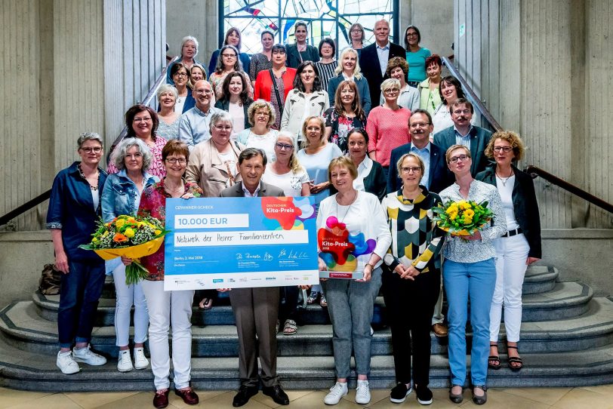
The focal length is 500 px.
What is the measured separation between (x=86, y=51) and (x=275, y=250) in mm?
3852

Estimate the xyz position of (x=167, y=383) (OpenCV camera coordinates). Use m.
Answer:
(-1.01, 1.30, 3.62)

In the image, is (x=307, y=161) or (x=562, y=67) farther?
(x=562, y=67)

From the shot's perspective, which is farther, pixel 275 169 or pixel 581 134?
pixel 581 134

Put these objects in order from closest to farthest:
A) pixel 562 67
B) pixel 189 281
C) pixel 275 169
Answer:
1. pixel 189 281
2. pixel 275 169
3. pixel 562 67

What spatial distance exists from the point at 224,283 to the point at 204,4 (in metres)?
9.72

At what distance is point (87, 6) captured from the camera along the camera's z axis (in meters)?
5.80

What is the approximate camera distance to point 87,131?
577 centimetres

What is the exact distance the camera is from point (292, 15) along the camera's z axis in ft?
40.7

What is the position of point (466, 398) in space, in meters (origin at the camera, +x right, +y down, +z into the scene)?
(1.20, 1.45, 3.74)

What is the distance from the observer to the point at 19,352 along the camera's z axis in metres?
4.32

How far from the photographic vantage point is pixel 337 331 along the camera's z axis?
11.8 ft

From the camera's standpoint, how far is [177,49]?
11.4m

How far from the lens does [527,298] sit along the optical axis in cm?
492

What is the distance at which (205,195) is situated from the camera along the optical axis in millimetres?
4254

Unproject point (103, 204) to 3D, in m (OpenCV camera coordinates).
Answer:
(-1.51, 0.00, 3.71)

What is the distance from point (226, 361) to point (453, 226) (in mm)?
2106

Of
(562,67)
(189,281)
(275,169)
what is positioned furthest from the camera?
(562,67)

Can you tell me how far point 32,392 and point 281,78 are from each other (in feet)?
13.3

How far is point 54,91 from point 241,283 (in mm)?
3831

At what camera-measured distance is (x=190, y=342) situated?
3.63m

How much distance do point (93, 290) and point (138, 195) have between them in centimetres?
86

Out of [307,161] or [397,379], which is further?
[307,161]
